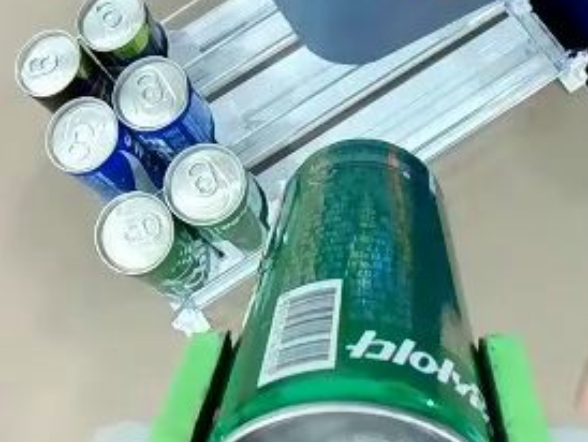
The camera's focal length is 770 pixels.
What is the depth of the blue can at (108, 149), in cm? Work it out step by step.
True span ≈ 4.6 cm
Edge pixels: (76, 176), (130, 131)
Span in the image = √((130 - 76)² + (176 - 131)²) = 70 px
Distance = focal length × true span / span in the image = 770 × 4.6 / 70 = 50.6 cm
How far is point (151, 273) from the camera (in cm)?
46.5
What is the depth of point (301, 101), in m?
0.625
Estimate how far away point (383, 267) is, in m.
0.140
